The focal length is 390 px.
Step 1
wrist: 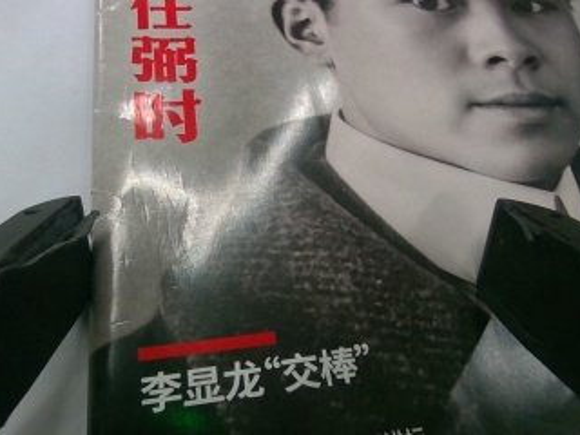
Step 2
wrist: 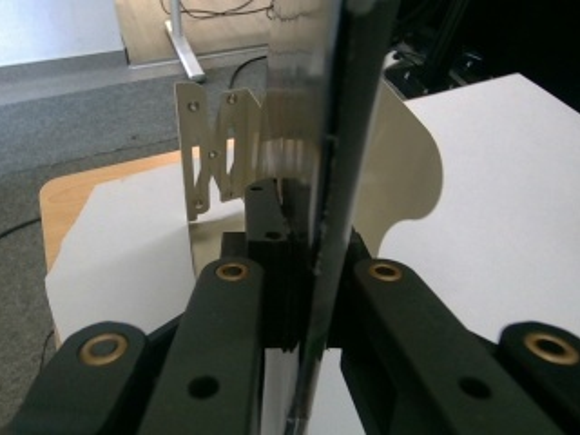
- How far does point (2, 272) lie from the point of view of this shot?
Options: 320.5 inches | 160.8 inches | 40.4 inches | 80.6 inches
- 40.4 inches
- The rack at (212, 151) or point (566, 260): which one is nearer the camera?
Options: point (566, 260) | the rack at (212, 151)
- the rack at (212, 151)
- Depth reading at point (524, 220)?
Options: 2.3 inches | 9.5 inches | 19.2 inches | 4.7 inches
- 19.2 inches
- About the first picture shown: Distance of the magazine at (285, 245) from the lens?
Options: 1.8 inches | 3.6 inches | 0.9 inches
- 3.6 inches
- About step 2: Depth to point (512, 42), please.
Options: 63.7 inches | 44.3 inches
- 63.7 inches
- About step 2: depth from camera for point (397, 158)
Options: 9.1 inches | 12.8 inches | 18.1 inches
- 12.8 inches
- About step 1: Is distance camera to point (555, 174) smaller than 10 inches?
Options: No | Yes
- Yes
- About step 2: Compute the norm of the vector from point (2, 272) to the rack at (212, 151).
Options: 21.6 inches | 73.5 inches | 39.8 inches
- 39.8 inches
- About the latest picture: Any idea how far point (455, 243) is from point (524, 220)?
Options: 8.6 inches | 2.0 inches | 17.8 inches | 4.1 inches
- 4.1 inches
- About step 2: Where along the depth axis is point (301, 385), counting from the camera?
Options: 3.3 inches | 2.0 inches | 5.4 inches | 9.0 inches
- 3.3 inches
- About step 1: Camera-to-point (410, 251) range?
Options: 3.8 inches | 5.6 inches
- 3.8 inches
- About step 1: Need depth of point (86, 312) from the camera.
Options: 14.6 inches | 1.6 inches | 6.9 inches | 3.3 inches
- 3.3 inches
